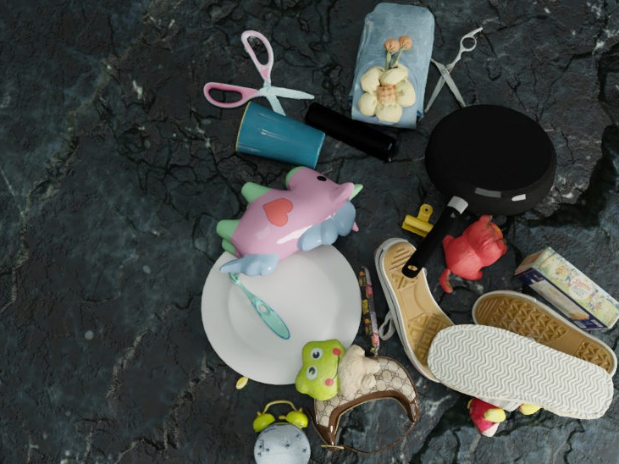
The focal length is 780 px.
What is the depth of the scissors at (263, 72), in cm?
121.9
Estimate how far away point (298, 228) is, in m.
1.09
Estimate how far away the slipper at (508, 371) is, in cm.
113.9
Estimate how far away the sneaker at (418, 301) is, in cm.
117.9
